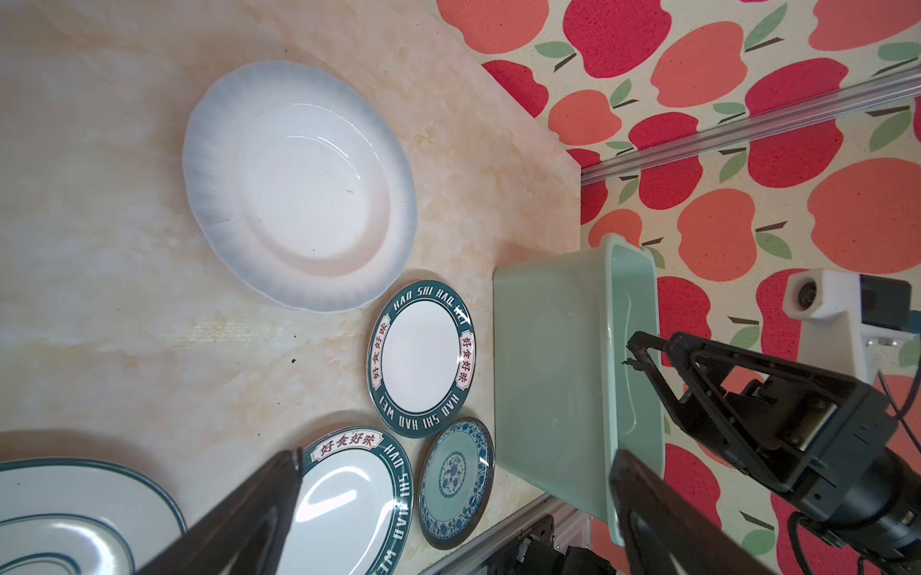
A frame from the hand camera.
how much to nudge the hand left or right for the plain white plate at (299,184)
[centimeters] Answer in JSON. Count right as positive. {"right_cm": -15.2}
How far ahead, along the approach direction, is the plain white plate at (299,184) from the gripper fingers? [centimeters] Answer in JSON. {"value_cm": 26.1}
